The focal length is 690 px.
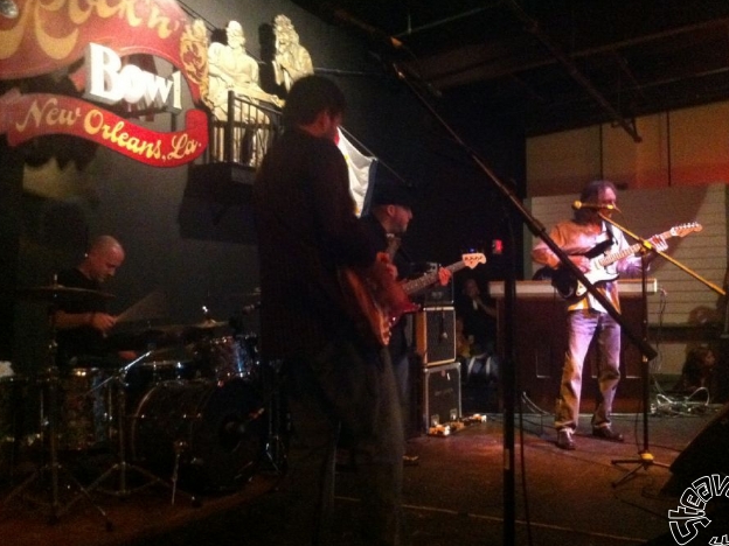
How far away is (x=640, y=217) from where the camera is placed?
10105mm

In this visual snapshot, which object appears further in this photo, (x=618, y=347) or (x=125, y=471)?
(x=618, y=347)

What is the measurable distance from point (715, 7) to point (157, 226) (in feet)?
19.1

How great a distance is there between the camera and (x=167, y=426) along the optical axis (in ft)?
13.2

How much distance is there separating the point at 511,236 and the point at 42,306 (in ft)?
12.4

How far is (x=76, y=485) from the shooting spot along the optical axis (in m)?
4.03

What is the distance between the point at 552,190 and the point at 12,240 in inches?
335

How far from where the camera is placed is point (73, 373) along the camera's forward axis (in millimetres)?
3851

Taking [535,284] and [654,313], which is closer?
[535,284]

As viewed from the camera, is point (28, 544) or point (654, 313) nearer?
point (28, 544)

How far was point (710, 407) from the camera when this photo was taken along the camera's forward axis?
286 inches

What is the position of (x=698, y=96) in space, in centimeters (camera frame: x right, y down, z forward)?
(481, -255, 981)

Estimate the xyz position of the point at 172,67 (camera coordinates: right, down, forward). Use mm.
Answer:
(-1632, -1753, 5913)

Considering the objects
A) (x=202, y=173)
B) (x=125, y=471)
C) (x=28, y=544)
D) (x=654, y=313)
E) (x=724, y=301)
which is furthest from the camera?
(x=654, y=313)

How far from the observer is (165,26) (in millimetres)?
5336

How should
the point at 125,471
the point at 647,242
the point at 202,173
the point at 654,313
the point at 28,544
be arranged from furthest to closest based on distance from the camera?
the point at 654,313
the point at 202,173
the point at 647,242
the point at 125,471
the point at 28,544

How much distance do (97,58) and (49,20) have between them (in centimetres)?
37

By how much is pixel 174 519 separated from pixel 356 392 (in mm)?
1908

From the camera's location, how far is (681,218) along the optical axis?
9841 mm

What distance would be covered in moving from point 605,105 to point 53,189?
673 centimetres

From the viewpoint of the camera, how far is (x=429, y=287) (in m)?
5.52

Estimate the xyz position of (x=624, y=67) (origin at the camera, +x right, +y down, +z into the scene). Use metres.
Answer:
(3.21, -2.55, 8.44)

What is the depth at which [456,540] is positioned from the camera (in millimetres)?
3191
